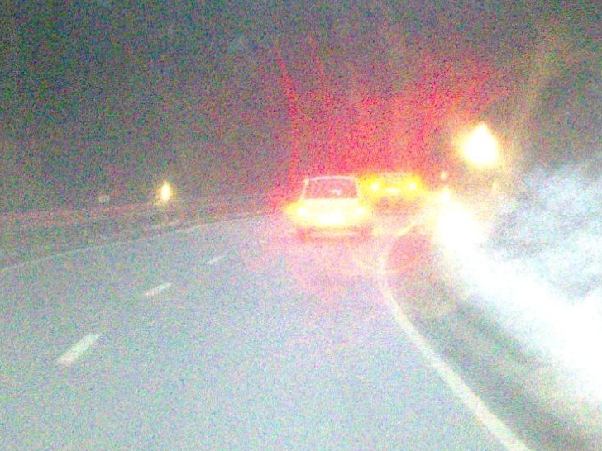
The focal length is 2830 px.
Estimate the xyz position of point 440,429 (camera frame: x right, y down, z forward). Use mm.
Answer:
(831, 1215, 16939)

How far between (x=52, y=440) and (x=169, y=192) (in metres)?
61.8

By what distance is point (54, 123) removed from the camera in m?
63.6

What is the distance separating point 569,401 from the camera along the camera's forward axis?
19.4 meters

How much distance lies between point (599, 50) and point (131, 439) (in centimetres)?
5653

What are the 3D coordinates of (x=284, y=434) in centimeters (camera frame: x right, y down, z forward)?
(-10, 123, 1673)

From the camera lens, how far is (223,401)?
19.2m

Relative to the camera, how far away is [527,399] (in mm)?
19823

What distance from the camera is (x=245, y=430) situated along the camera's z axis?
675 inches

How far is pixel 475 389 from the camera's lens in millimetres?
20459

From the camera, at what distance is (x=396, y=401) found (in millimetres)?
19323

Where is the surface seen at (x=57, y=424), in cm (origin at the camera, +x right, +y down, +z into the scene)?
(-149, 121, 1726)

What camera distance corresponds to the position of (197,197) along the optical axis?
78222mm

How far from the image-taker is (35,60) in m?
63.3
